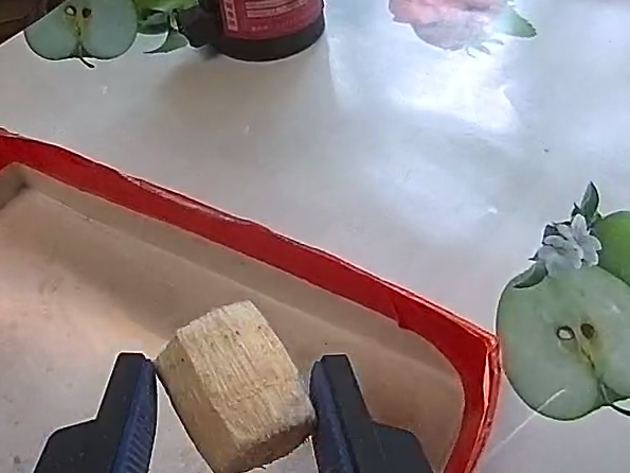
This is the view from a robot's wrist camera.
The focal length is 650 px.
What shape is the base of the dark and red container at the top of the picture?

Round

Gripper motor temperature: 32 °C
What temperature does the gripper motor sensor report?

The gripper motor sensor reports 32 °C.

Do you know how wide the pale chunk at pixel (238, 401) is, in m? A rough figure will do.

0.02

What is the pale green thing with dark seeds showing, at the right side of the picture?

It is a picture of a cut apple printed on the table covering.

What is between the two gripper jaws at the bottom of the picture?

It is a pale tan block that looks like wood.

